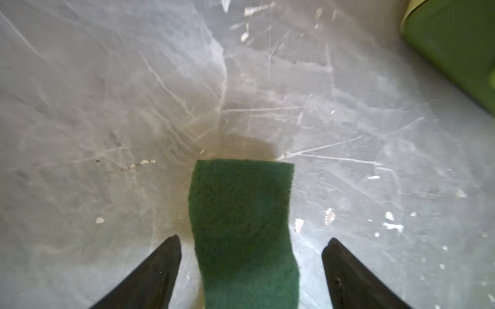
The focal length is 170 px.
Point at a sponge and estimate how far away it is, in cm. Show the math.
Location: (239, 191)
Endpoints: (193, 237), (289, 232)
Span in the image = √((289 − 193)² + (237 − 232)²) = 96 px
Actual span ≈ 6.1 cm
Depth = focal length × actual span / span in the image = 170 × 6.1 / 96 = 10.8 cm
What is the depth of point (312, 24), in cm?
15.3
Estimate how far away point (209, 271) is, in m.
0.102
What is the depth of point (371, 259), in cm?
15.7
